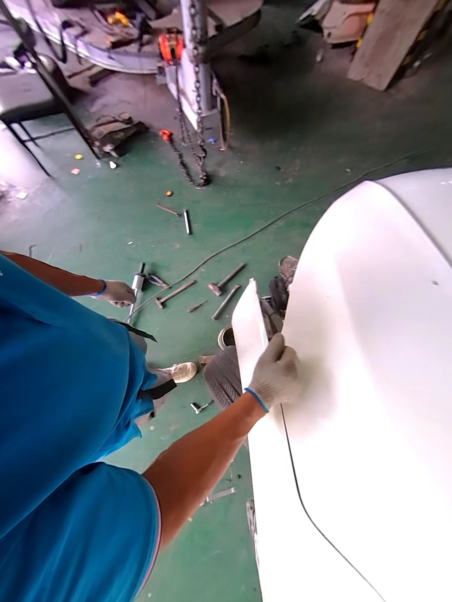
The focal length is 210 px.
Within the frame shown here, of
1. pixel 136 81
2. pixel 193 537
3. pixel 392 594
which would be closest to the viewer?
pixel 392 594

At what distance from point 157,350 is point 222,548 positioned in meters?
1.097

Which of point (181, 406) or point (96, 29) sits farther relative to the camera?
point (96, 29)

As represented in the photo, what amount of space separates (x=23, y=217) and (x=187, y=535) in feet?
7.869

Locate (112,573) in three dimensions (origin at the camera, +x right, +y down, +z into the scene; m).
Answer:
(-0.096, 0.233, 0.175)

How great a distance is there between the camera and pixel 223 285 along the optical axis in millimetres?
1510

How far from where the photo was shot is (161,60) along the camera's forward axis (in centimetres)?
142.1

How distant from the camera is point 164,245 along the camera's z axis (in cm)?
162.8

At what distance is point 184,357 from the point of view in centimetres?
136.7

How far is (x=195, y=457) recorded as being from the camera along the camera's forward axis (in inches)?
12.27

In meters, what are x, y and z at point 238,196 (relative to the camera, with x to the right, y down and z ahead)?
(0.108, -0.924, 1.815)

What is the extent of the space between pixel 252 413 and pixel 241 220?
5.458ft

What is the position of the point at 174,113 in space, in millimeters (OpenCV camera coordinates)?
(-460, -1690, 1849)

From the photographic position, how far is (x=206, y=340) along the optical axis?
1410 mm

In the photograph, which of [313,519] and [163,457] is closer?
[163,457]

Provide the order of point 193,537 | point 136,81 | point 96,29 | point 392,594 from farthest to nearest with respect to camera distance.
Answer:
point 136,81, point 96,29, point 193,537, point 392,594

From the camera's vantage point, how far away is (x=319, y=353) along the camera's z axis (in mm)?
439

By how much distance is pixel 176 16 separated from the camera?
4.948ft

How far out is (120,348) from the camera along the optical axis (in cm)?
36.9

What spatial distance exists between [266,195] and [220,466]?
6.591 feet

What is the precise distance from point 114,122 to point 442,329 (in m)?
2.521

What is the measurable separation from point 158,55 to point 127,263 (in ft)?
4.679

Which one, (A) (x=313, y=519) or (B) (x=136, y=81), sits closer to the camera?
(A) (x=313, y=519)
